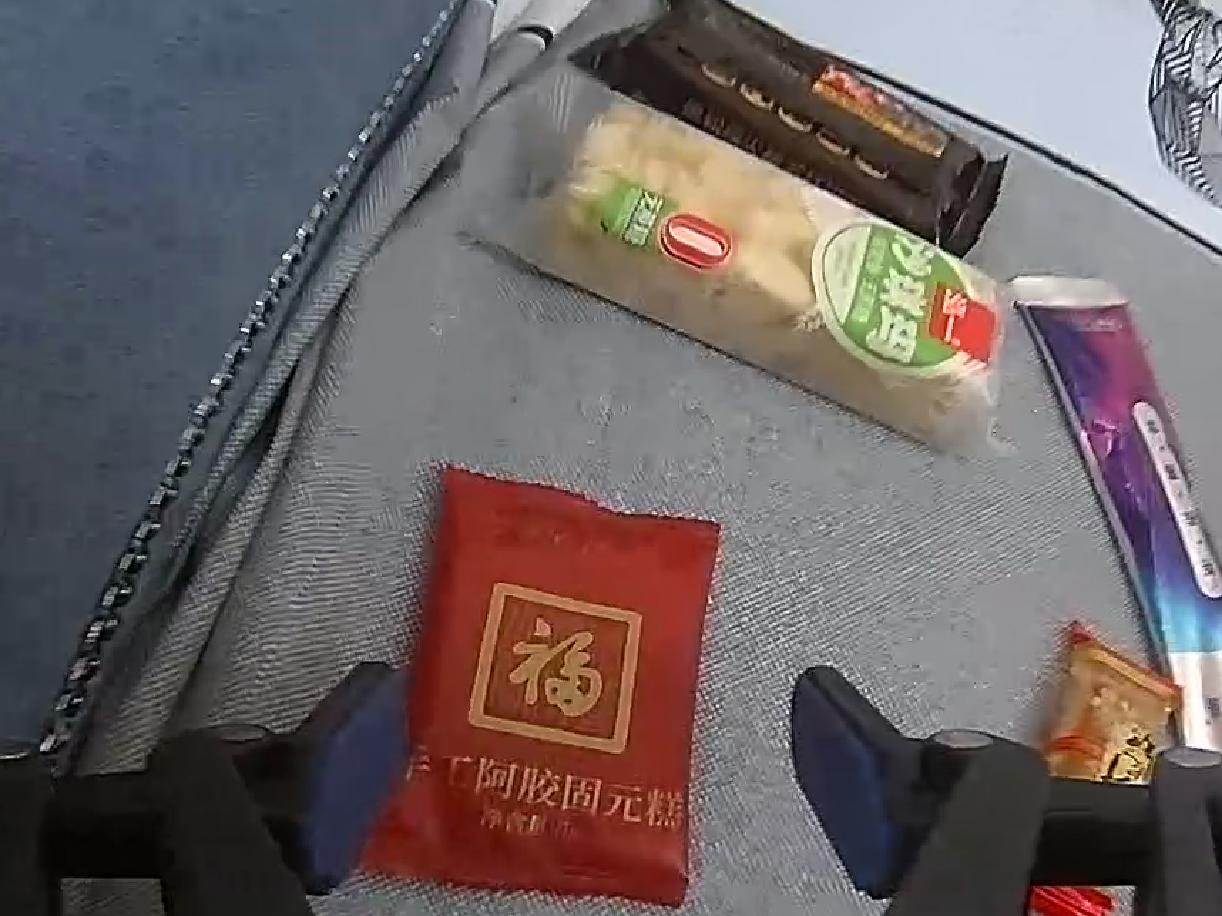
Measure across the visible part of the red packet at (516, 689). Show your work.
Actual size ≈ 5.2 cm
Edges: (412, 669), (692, 723)
Size in the image = sqrt((692 - 412)^2 + (723 - 669)^2) = 285 px
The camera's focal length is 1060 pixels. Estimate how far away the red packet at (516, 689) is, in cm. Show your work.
Distance = focal length * actual size / size in the image = 1060 * 5.2 / 285 = 19.3 cm
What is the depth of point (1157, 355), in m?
0.29
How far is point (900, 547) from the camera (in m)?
0.23
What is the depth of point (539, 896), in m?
0.17
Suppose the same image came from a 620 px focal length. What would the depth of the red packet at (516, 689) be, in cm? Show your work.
Distance = focal length * actual size / size in the image = 620 * 5.2 / 285 = 11.3 cm
